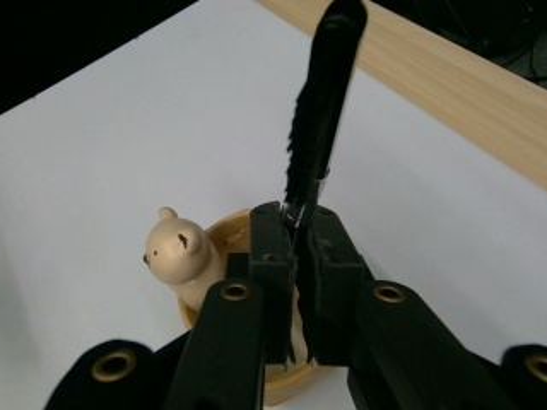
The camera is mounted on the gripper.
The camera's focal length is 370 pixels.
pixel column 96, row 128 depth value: 33.2 centimeters
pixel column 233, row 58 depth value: 35.0 centimeters
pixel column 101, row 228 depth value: 27.4 centimeters
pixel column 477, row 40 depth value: 112.1 centimeters
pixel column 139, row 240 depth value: 26.2 centimeters
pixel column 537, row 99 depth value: 30.2 centimeters
